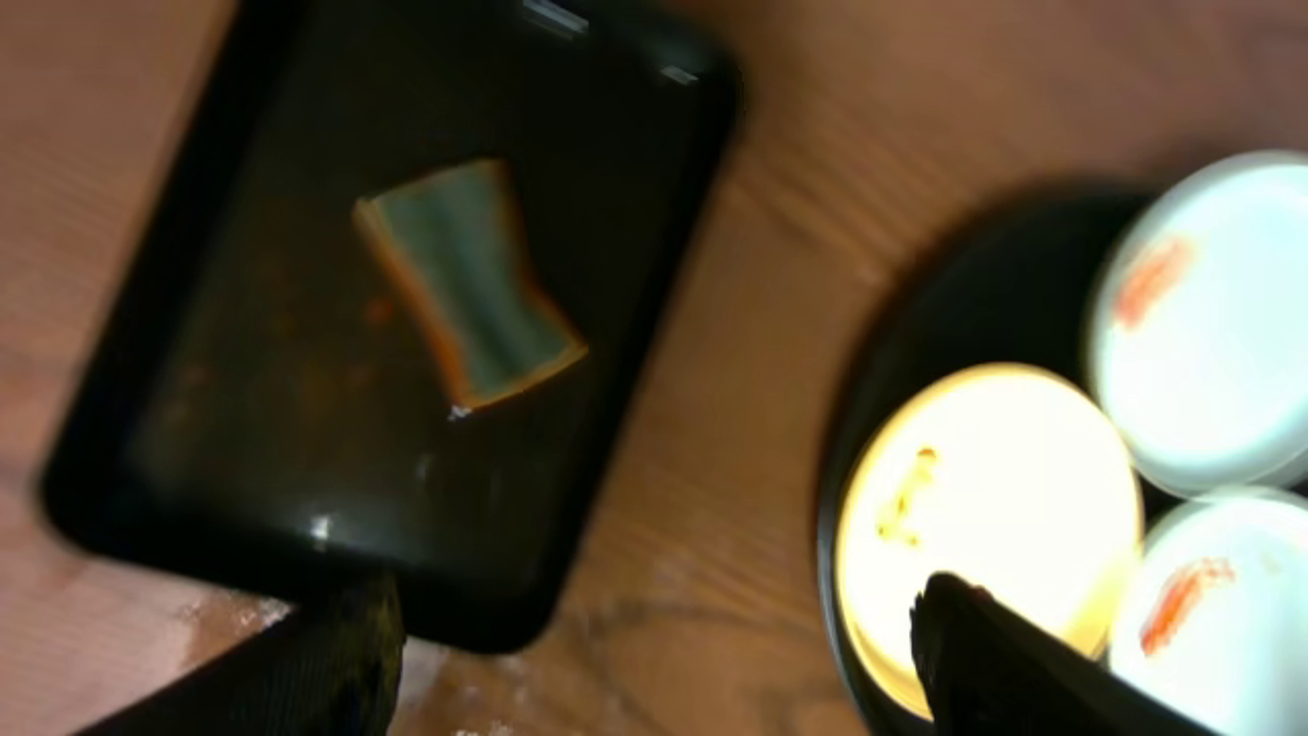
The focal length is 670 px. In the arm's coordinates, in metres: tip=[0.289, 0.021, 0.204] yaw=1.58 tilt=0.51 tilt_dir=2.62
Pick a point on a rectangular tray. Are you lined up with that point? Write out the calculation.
Rectangular tray: pixel (270, 467)
Spot straight below the gripper: (528, 432)
Offset right in the image ≈ -0.104 m
Offset up in the image ≈ -0.012 m
Image right, in the arm's axes = (cos(yaw), sin(yaw)) = (cos(1.58), sin(1.58)) = (-0.009, 1.000)
Image up, in the arm's axes = (-sin(yaw), cos(yaw)) = (-1.000, -0.009)
Move = offset right × image right + offset up × image up = -0.104 × (-0.009, 1.000) + (-0.012) × (-1.000, -0.009) = (0.013, -0.104) m
Target = tip + move = (0.289, 0.021) + (0.013, -0.104) = (0.302, -0.083) m
Length of the move = √(0.013² + (-0.104)²) = 0.105 m
Lined up (within 0.02 m)? 0.105 ≥ 0.02, so no
